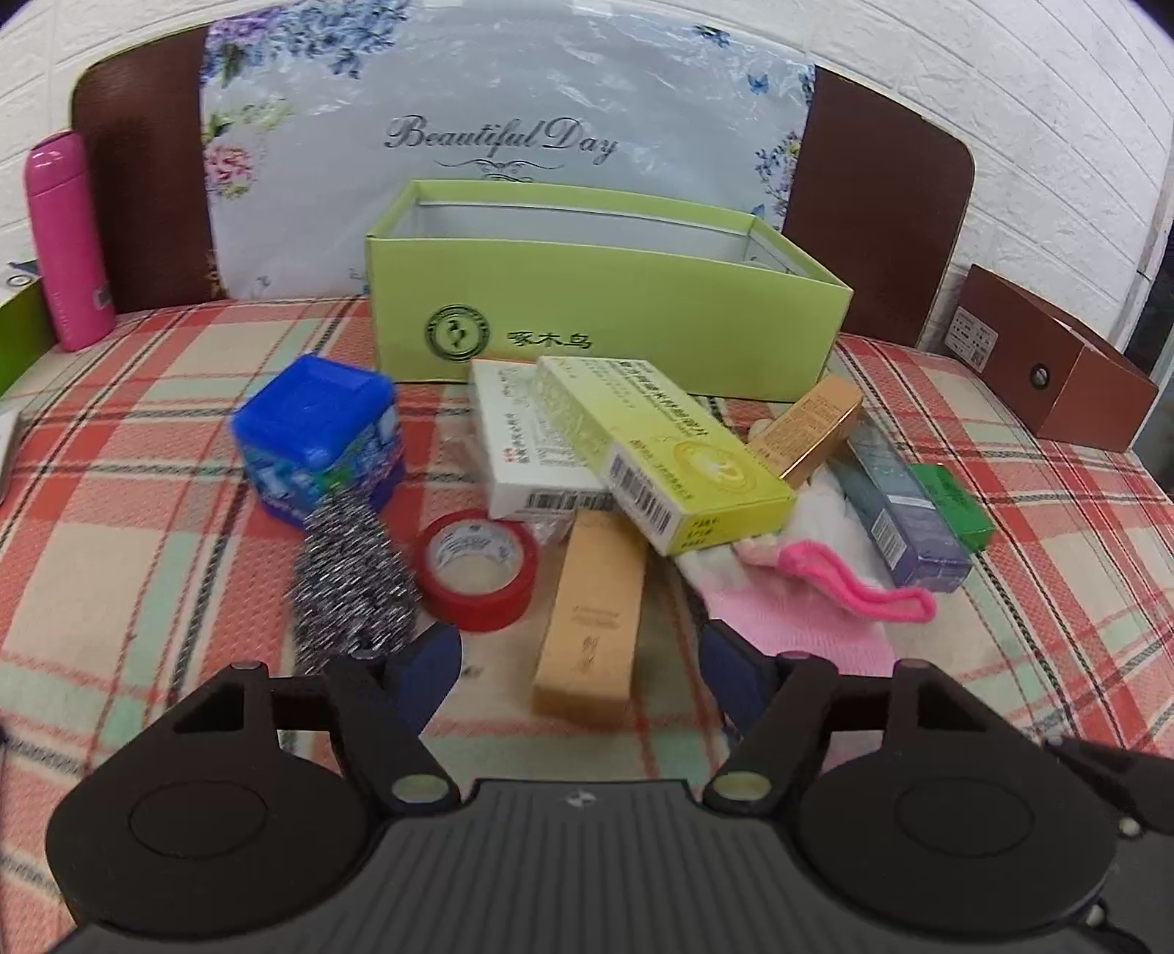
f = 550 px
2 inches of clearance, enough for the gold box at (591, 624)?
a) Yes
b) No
a) Yes

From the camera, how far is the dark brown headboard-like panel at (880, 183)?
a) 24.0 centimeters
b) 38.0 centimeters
b) 38.0 centimeters

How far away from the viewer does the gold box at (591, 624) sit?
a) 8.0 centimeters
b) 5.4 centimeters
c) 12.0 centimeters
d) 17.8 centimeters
d) 17.8 centimeters

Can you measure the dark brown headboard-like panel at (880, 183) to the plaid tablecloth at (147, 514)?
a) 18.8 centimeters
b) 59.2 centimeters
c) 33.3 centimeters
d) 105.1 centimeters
b) 59.2 centimeters

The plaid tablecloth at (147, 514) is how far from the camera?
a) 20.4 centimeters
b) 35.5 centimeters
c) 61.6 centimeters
a) 20.4 centimeters

